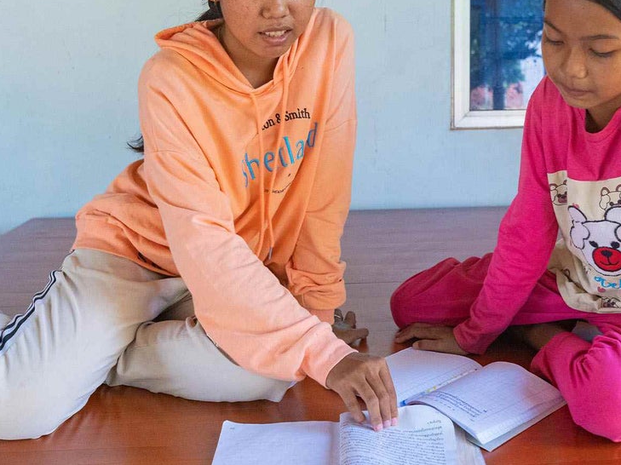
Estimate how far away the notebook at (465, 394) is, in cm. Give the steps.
Endpoints: (395, 353), (532, 425)
Physical span ≈ 26.2 cm
Span in the image = sqrt((532 - 395)^2 + (425 - 353)^2) = 155 px
Focal length ≈ 780 px
Distance = focal length * physical span / span in the image = 780 * 26.2 / 155 = 131.8 cm
